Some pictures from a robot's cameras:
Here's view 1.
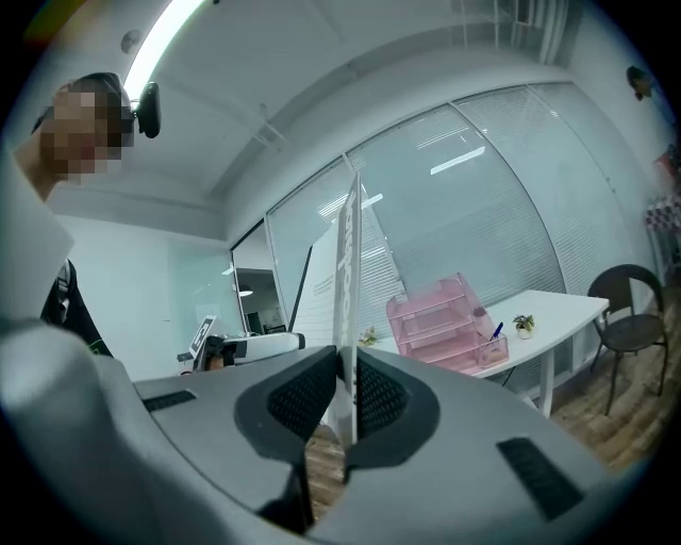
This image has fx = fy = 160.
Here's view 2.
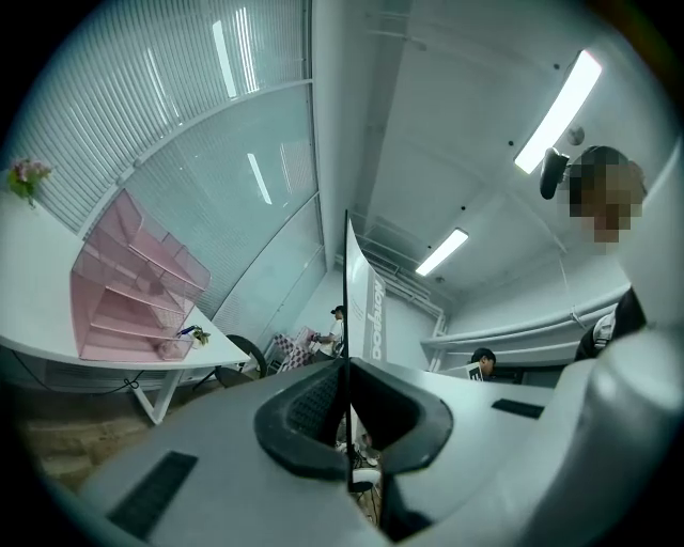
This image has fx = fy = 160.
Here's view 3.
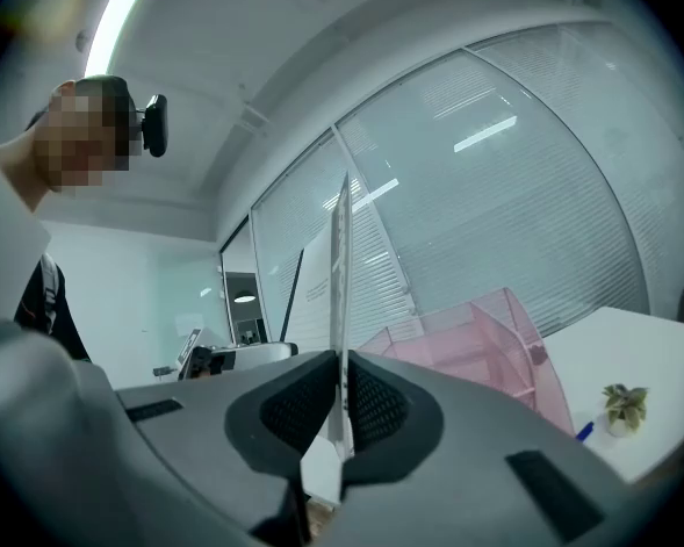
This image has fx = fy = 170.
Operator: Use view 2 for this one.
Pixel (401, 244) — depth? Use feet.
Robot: 10.5 feet
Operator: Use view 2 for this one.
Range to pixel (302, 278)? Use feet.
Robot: 8.1 feet
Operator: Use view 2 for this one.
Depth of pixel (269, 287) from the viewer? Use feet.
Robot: 5.7 feet
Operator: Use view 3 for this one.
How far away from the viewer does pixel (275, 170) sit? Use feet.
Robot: 4.4 feet
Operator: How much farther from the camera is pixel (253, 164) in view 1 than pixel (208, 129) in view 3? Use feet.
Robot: 2.0 feet
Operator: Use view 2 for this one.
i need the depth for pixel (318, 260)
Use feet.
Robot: 9.3 feet
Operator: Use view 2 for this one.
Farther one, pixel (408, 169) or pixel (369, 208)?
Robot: Pixel (369, 208)
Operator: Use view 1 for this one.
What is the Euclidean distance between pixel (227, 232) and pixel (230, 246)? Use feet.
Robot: 0.9 feet
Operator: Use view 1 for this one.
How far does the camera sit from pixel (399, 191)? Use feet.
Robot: 3.4 feet
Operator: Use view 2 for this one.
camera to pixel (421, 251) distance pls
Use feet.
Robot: 10.0 feet
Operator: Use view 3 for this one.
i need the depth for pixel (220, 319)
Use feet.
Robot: 5.8 feet
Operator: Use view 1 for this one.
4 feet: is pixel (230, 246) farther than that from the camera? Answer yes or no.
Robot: Yes
